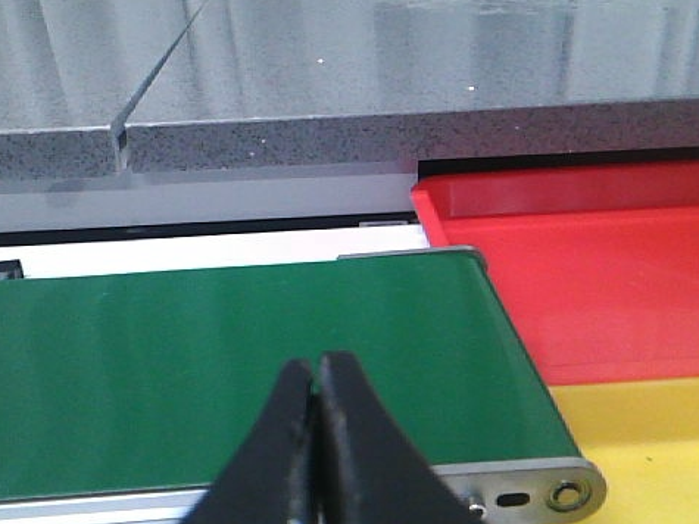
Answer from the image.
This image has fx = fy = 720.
### To drag the yellow tray seen at <689, 452> toward the middle of the image, which side of it do you hold, right or left?
left

### After flipping this image so top swaps with bottom, is the red tray seen at <633, 270> on the left or right?
right

### As a diptych made by cutting this image in two, which panel shows the part of the yellow tray seen at <689, 452>, left or right?
right

